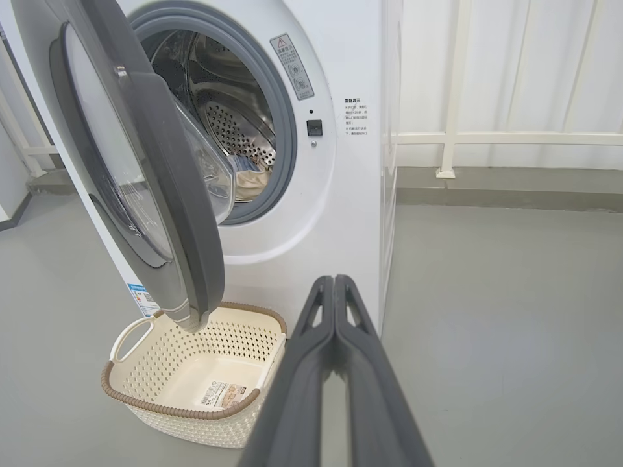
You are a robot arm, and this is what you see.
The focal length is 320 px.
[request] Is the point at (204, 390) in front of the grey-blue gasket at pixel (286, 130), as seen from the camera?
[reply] No
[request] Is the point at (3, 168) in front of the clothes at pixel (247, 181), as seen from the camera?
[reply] No
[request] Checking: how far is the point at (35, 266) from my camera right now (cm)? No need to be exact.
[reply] 111
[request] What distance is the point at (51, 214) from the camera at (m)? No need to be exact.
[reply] 1.52
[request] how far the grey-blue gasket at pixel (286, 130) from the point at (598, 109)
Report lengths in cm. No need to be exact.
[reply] 115
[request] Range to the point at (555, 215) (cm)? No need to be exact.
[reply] 104
